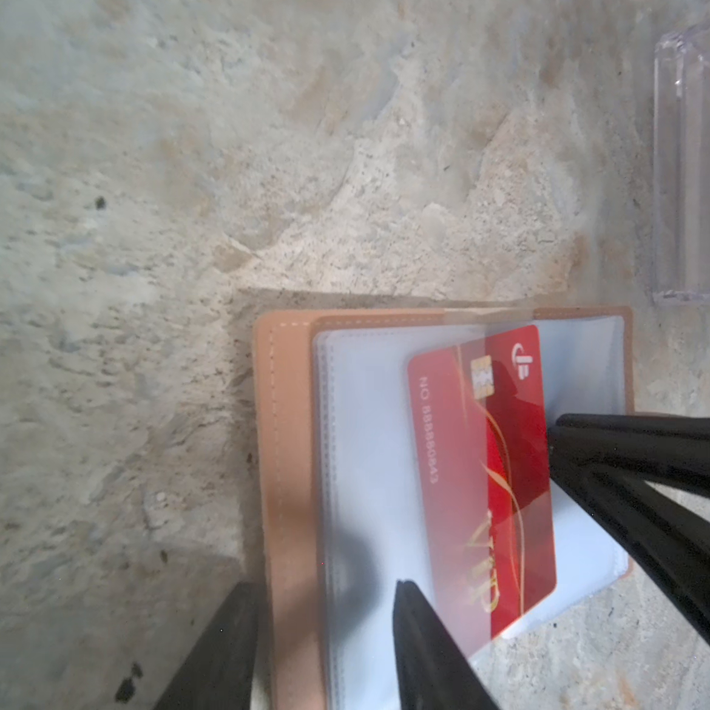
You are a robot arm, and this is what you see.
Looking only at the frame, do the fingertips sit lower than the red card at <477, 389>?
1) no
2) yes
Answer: 2
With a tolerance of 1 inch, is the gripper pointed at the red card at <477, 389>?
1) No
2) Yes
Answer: 1
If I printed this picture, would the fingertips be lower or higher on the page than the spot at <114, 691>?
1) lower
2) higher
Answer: 2
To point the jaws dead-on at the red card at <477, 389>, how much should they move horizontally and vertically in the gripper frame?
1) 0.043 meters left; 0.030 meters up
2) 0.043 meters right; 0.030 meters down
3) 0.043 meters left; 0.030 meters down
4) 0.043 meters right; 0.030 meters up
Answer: 4
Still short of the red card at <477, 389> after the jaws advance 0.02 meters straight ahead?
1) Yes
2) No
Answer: 1
